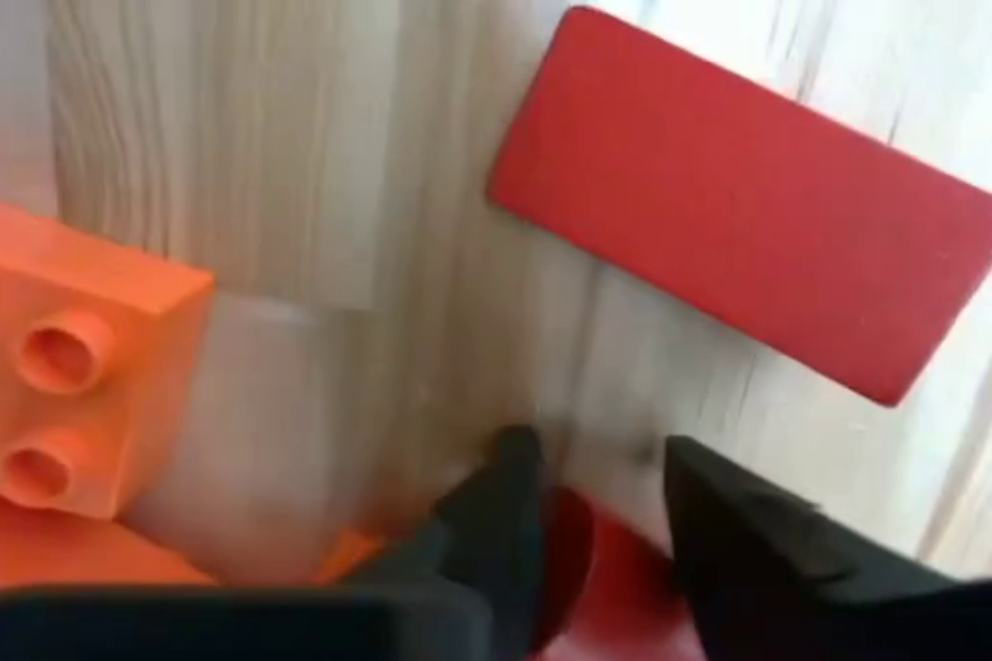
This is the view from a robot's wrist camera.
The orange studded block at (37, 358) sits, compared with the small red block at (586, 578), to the left in the photo.
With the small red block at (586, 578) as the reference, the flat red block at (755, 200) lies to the right in the picture.
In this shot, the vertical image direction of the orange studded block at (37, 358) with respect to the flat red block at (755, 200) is down.
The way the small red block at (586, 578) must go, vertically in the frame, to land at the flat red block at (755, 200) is up.
